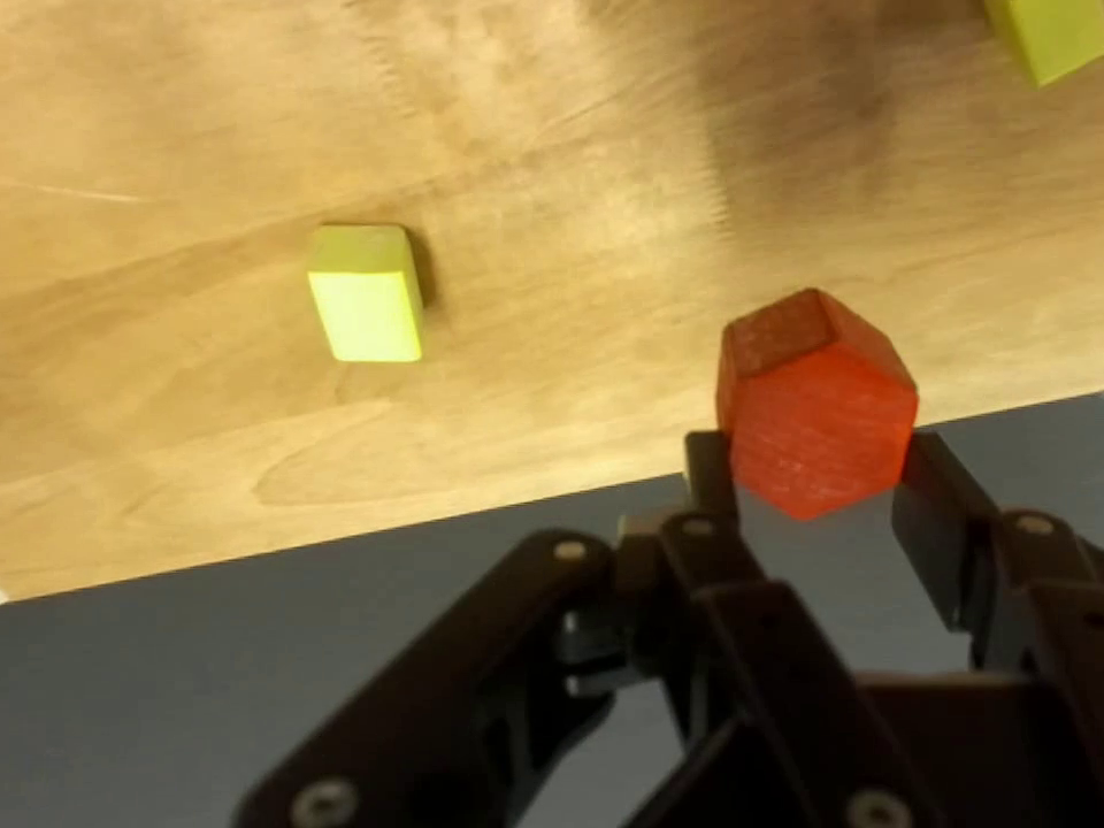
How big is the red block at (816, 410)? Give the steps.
Actual span: about 4.3 cm
Endpoints: (775, 304), (853, 502)
Apparent span = sqrt((853 - 775)^2 + (502 - 304)^2) = 213 px
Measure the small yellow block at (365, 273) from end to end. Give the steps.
Actual span: about 4.3 cm
Endpoints: (365, 225), (365, 360)
Apparent span = 360 - 225 = 135 px
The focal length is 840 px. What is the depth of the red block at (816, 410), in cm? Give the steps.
Depth = focal length * actual span / apparent span = 840 * 4.3 / 213 = 17.0 cm
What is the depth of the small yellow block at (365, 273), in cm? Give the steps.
Depth = focal length * actual span / apparent span = 840 * 4.3 / 135 = 26.8 cm
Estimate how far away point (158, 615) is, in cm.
48.1
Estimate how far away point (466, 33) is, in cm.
23.3
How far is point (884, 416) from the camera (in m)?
0.159
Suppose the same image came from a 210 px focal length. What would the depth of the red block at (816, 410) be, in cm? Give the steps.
Depth = focal length * actual span / apparent span = 210 * 4.3 / 213 = 4.2 cm
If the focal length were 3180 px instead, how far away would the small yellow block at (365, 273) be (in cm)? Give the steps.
Depth = focal length * actual span / apparent span = 3180 * 4.3 / 135 = 101.3 cm
